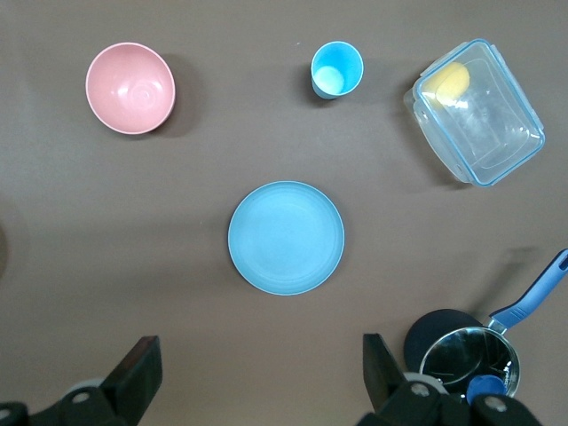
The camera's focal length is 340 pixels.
- What distance is the spot at pixel x=216, y=177 from the camera at? Measure in m. No need to be exact.
- 0.60 m
- Could you tell me how far apart the spot at pixel x=308, y=138 and the spot at pixel x=360, y=248 really are? Measure in m. No need to be exact.
- 0.22 m
- Tell me how far it is between the spot at pixel x=455, y=222 and the spot at pixel x=54, y=203. Measure in m. No need to be exact.
- 0.71 m
- Find the depth of the spot at pixel x=525, y=148. Measure in m. No need to be exact.
- 0.55 m
- How far away does the spot at pixel x=308, y=138 sit from the point where this was shot? Measure in m. No need to be exact.
- 0.60 m
- Depth estimate for the spot at pixel x=54, y=203, please. Measure in m. No need to be exact.
- 0.59 m
- From this vantage point, how far off is the spot at pixel x=455, y=222? Measure in m. No need to be exact.
- 0.62 m
